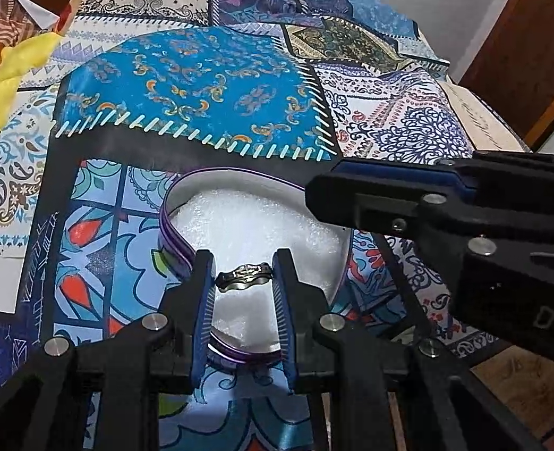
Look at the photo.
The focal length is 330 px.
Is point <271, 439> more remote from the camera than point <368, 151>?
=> no
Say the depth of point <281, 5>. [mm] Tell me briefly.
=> Estimated at 550 mm.
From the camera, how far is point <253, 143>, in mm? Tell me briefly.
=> About 238 mm from the camera.
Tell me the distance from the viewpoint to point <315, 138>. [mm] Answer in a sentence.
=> The camera is 262 mm from point <315, 138>.
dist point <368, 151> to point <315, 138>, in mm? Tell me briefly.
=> Roughly 48 mm in a straight line.
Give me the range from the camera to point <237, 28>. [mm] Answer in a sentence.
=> It's roughly 387 mm from the lens.
